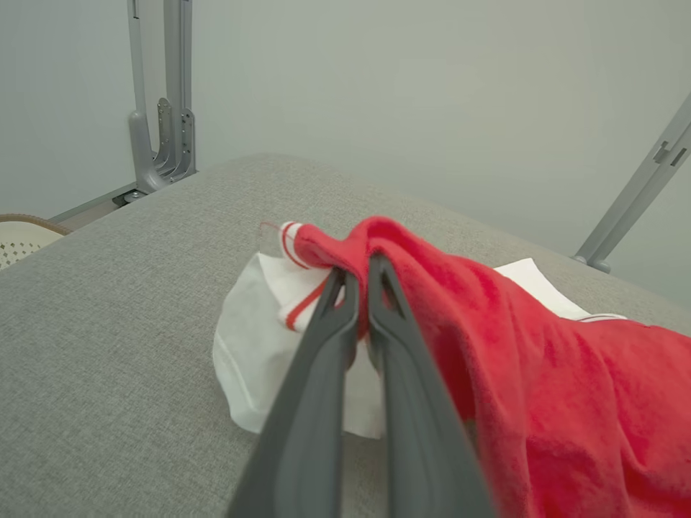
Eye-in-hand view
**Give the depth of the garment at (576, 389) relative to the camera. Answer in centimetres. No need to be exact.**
16 centimetres

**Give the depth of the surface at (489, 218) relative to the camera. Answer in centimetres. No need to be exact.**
74 centimetres

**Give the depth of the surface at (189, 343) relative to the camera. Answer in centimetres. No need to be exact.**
22 centimetres

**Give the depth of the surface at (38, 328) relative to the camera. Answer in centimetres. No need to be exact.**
21 centimetres

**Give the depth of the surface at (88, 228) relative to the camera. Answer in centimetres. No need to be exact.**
30 centimetres

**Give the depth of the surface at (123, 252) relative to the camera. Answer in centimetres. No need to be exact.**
28 centimetres

